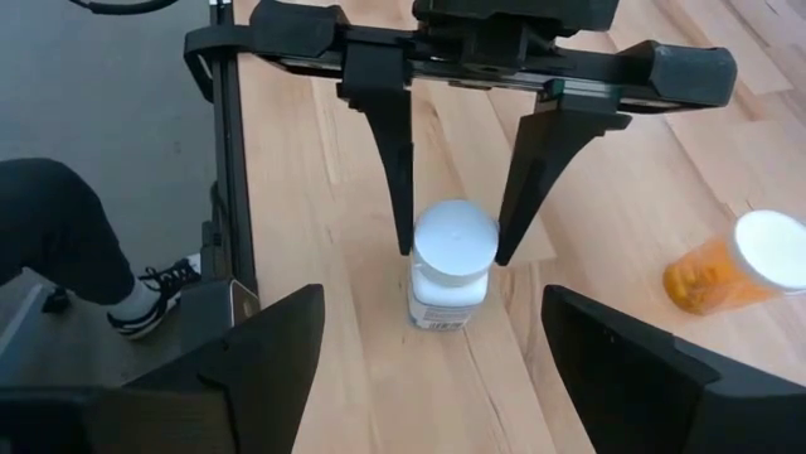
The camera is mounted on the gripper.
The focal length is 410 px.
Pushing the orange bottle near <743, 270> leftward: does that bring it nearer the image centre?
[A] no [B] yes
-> B
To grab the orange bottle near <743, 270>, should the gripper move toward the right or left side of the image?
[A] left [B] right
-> B
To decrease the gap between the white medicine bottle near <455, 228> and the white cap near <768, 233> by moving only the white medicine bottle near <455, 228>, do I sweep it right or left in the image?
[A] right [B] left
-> A
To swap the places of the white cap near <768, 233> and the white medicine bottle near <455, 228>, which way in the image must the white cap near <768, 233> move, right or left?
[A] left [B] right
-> A
